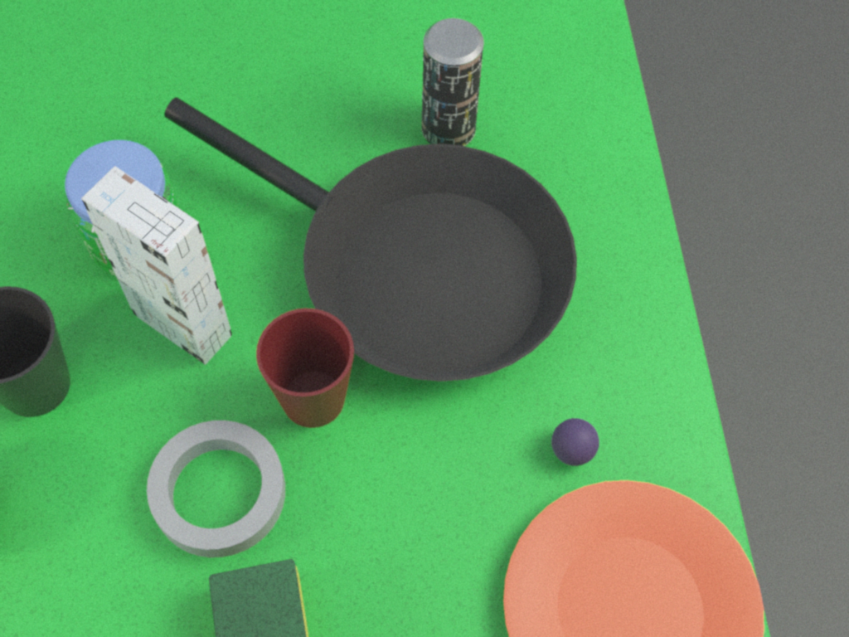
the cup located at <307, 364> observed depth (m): 0.987
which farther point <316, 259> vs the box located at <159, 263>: point <316, 259>
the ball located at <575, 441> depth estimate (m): 0.934
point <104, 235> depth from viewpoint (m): 0.891
